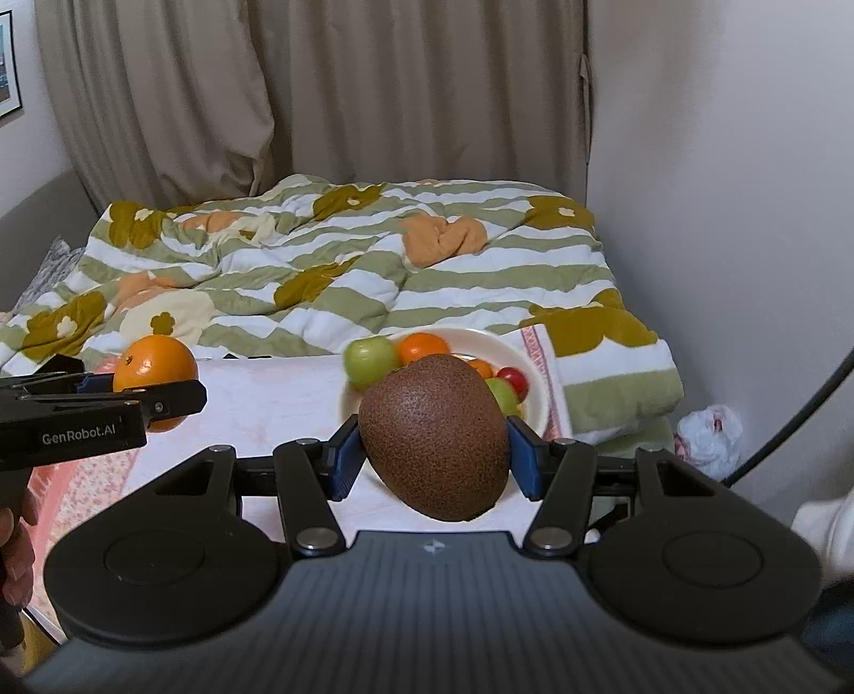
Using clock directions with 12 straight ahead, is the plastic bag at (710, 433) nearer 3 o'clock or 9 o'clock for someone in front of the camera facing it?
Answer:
9 o'clock
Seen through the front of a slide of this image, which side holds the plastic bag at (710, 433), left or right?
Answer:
right
